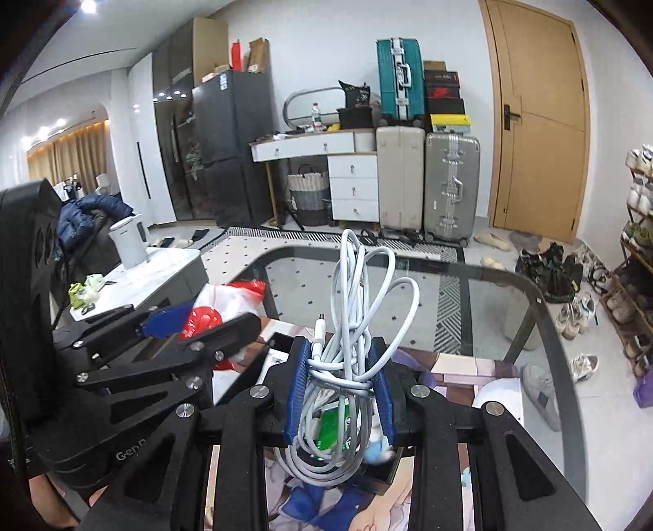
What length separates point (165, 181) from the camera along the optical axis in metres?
2.221

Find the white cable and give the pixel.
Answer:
[351,327]

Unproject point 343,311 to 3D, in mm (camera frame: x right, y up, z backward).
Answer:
(2, -13, -113)

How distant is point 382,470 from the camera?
0.155 m

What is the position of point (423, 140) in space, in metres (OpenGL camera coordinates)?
(0.516, 0.864, -1.282)

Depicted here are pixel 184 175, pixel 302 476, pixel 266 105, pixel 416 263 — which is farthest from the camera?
pixel 184 175

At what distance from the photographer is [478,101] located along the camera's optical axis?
1.294 metres

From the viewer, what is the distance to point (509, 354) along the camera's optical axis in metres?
0.316

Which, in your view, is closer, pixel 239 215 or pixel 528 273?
pixel 528 273

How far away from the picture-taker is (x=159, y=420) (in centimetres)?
5.8

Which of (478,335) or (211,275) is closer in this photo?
(478,335)

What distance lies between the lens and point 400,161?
4.586 ft

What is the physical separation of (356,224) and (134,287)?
4.982ft

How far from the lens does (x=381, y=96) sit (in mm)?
1228

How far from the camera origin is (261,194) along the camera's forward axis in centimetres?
202.7

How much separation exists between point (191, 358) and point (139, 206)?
353.4 centimetres

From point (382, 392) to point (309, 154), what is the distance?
1.774 metres

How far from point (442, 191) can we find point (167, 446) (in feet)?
5.327
